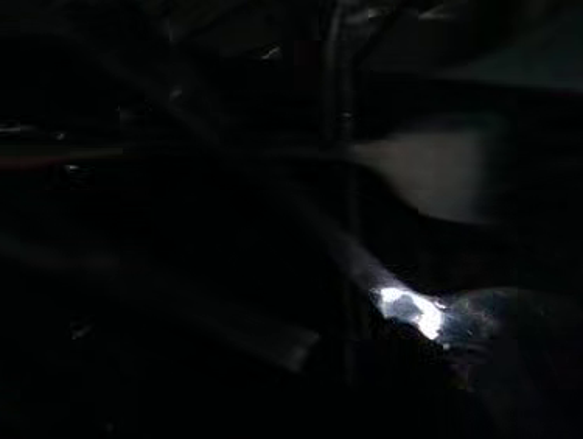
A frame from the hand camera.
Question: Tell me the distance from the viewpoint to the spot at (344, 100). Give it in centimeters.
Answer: Depth: 12.8cm.

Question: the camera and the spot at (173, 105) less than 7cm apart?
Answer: No.

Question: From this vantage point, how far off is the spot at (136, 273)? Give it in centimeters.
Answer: I'd estimate 11.2cm.

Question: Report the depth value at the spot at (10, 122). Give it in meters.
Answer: About 0.138m from the camera.

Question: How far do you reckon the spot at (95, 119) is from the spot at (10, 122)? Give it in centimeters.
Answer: It's about 2.0cm.

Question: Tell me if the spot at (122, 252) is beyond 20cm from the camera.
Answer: No.

